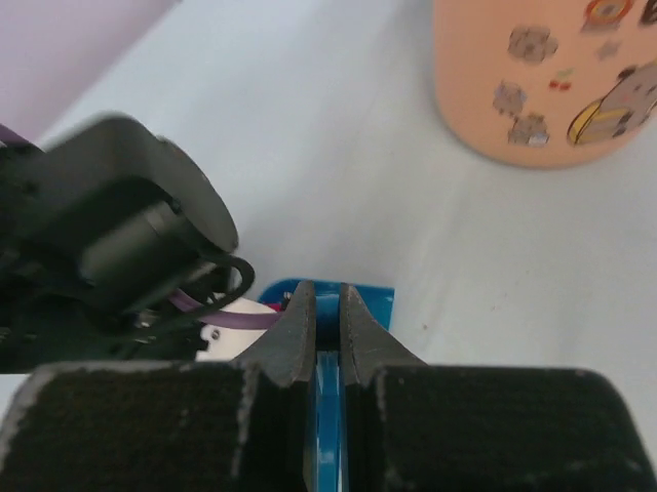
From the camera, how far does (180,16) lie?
25.75 inches

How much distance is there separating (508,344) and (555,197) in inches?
5.87

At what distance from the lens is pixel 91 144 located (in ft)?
0.43

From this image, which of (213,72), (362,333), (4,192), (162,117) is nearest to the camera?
(362,333)

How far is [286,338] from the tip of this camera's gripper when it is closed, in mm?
57

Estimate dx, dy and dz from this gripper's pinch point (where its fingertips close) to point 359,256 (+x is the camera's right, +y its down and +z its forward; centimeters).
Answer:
(2.6, -1.0, 21.8)

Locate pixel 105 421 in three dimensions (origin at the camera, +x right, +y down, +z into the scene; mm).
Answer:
(-19, 14, 32)

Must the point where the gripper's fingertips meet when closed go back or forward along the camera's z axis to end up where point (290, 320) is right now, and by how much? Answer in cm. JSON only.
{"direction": "back", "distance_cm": 4.3}

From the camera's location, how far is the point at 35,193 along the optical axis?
0.13m

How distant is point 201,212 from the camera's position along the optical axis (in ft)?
0.51

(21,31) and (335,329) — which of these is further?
(21,31)

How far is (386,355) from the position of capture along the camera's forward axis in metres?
0.08

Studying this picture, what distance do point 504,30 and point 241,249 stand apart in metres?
0.28

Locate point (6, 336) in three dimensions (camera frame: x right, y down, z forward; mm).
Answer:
(-131, 35, 159)

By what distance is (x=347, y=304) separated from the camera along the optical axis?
4.65 inches

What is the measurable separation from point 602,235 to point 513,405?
1.213 ft

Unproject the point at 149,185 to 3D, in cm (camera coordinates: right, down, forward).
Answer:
(-6.0, -2.1, 13.1)

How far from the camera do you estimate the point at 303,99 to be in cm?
49.3

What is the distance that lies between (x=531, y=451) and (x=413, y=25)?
59.7 cm

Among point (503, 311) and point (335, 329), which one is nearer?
point (335, 329)

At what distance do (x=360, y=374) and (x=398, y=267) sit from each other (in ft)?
0.95

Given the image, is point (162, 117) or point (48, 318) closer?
point (48, 318)

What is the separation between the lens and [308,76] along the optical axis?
1.689 ft

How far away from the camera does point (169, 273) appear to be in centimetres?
15.2

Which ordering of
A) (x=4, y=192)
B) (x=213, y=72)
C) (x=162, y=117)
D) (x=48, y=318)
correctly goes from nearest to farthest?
(x=4, y=192) < (x=48, y=318) < (x=162, y=117) < (x=213, y=72)

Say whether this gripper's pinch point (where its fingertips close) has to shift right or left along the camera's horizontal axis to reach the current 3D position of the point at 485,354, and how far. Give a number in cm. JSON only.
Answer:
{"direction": "right", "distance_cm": 11.7}

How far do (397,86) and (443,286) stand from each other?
26.2cm
